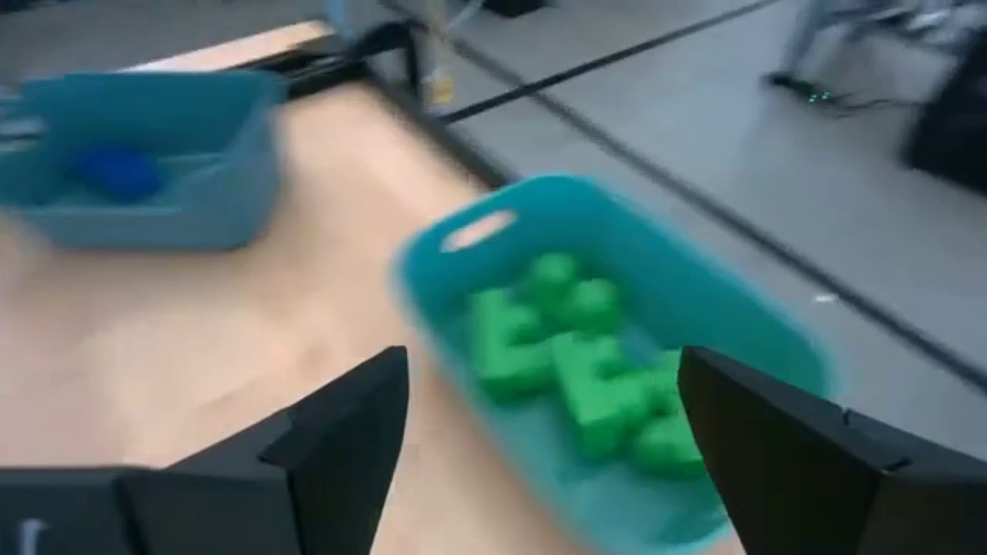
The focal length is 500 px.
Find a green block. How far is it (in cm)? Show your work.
Position in the image: (512, 359)
Opposite edges: (495, 288), (521, 396)
Span in the image = sqrt((521 - 495)^2 + (396 - 288)^2) = 111 px
True span: about 6.6 cm
Depth = focal length * true span / span in the image = 500 * 6.6 / 111 = 29.7 cm
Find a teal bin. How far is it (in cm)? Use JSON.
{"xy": [190, 117], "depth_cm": 42.1}
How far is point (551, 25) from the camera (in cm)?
253.9
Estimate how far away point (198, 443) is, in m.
0.278
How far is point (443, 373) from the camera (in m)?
0.306
